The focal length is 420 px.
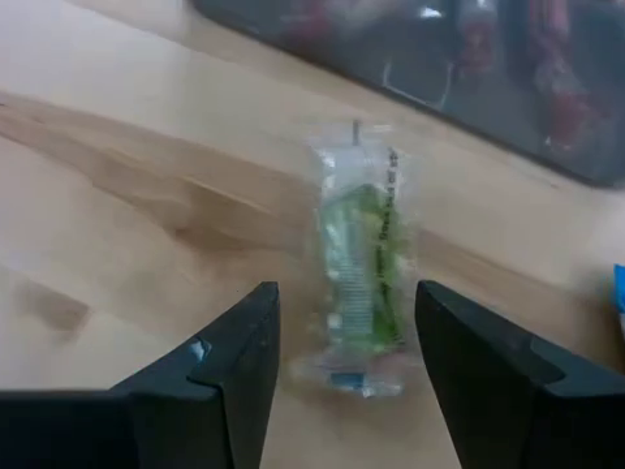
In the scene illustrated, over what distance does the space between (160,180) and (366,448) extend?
9.5 centimetres

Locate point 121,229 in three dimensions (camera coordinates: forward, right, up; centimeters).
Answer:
(12.4, -5.5, 0.1)

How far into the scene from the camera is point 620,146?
0.110 m

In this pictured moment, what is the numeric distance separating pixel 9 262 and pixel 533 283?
14.9 cm

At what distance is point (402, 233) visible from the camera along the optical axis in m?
0.119

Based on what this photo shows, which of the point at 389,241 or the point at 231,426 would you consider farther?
the point at 389,241

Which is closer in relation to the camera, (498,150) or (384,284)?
(384,284)

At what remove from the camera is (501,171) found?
13.0cm

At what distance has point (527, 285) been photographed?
0.119 metres

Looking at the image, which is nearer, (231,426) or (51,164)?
(231,426)

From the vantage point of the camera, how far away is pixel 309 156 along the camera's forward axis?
0.431 feet

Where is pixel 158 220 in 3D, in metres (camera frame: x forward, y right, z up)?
(0.125, -0.045, 0.004)

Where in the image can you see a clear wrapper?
[360,266]

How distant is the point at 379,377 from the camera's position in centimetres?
10.6

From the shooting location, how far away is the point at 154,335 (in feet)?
0.375

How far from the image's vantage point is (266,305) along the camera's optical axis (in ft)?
0.290

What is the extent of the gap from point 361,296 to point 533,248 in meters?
0.055

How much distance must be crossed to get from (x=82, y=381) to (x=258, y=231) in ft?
0.198
